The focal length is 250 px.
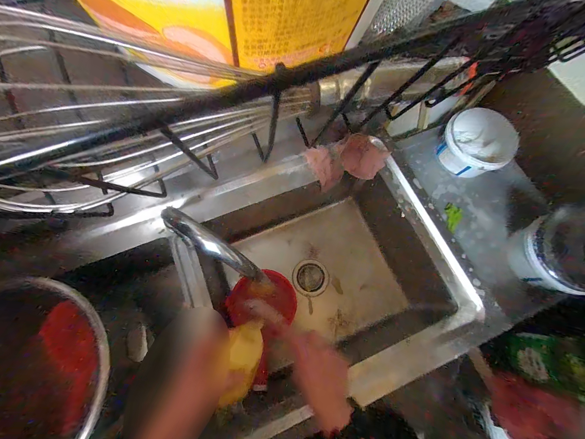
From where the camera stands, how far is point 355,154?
0.648 meters

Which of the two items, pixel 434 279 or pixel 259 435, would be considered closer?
pixel 259 435

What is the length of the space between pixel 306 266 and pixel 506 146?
28.73 inches

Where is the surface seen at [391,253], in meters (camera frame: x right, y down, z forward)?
(0.273, 0.093, 0.684)

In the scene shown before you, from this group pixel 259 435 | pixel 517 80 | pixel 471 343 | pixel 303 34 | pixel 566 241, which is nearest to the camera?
pixel 303 34

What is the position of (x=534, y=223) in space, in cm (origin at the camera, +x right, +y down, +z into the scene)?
(66.4, 1.0, 68.2)

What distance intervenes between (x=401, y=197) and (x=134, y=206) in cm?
65.7

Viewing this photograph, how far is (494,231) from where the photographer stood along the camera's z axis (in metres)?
0.758

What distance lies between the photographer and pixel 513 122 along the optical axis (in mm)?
754

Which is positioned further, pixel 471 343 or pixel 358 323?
pixel 358 323

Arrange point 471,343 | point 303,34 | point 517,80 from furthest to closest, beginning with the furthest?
point 517,80 → point 471,343 → point 303,34

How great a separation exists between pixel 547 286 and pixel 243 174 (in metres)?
0.819

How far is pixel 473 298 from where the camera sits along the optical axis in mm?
555

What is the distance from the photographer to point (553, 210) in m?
0.637

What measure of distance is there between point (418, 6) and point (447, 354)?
0.594 meters

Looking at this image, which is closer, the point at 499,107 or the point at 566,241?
the point at 566,241

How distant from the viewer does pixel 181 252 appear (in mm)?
550

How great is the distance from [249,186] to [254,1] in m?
0.529

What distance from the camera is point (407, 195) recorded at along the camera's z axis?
625 millimetres

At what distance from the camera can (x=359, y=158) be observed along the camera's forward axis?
65.3cm

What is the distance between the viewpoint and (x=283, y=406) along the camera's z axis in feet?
1.669

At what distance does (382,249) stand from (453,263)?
18.3cm

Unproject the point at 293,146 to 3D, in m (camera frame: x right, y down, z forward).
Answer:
(0.002, -0.187, 0.640)
